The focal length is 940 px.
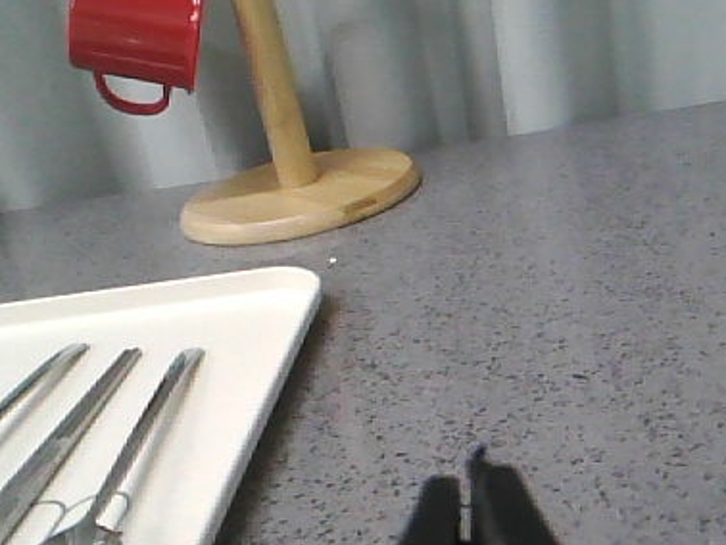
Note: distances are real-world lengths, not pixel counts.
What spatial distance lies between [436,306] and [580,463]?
0.466 ft

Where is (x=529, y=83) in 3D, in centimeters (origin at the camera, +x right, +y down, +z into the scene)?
(11.2, -12.7, 63.1)

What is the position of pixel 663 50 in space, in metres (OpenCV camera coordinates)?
(0.205, -0.152, 0.633)

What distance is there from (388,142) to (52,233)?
23.1cm

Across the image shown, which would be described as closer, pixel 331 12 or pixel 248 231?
pixel 248 231

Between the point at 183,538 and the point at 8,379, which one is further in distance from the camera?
the point at 8,379

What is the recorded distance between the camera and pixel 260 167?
656mm

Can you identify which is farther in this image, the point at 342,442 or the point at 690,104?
the point at 690,104

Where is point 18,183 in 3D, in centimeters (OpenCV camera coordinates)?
(-25.2, -6.5, 72.9)

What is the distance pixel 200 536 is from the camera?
26.8cm

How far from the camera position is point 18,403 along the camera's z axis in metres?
0.405

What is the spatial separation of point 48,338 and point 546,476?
10.85 inches

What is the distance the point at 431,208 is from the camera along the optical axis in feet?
1.773

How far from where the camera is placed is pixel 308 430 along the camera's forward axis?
1.108 ft

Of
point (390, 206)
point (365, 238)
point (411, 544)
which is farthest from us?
point (390, 206)

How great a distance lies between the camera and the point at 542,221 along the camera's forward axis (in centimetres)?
48.5

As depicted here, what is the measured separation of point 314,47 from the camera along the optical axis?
25.97 inches

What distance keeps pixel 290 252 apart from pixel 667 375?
251 mm

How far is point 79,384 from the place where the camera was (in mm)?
411

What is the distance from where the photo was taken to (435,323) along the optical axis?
1.305 feet

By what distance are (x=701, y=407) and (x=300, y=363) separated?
6.45 inches

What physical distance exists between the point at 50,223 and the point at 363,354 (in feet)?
1.175

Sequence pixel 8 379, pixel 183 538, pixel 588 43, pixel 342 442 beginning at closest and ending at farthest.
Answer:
pixel 183 538 → pixel 342 442 → pixel 8 379 → pixel 588 43
